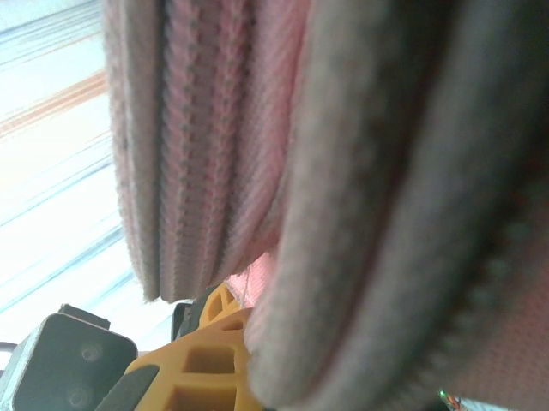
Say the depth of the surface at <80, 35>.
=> ~53 cm
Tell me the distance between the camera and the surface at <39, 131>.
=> ~51 cm
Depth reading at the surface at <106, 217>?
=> ~56 cm
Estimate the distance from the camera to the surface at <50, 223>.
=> ~52 cm
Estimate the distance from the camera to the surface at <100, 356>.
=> ~14 cm
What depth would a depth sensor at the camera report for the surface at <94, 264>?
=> ~55 cm
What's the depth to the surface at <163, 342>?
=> ~61 cm
